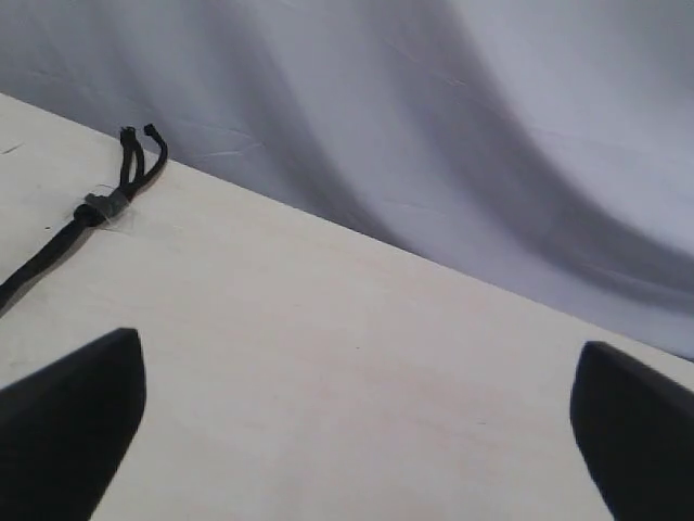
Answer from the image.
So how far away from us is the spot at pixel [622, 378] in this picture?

4.0 inches.

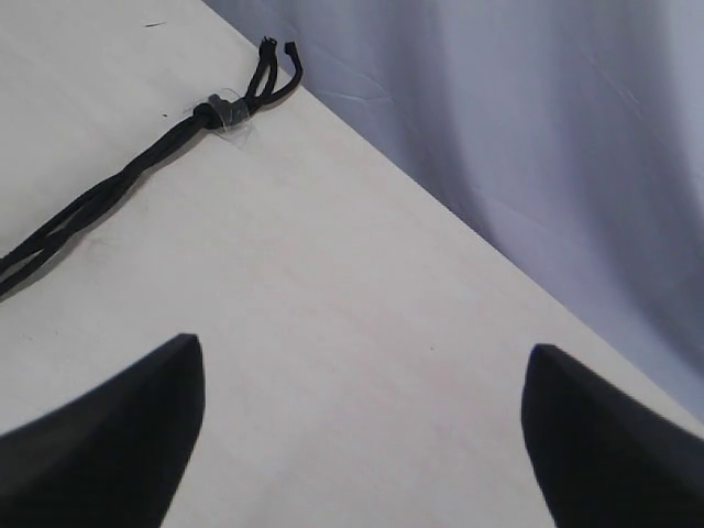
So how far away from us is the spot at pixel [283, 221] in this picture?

18.7 inches.

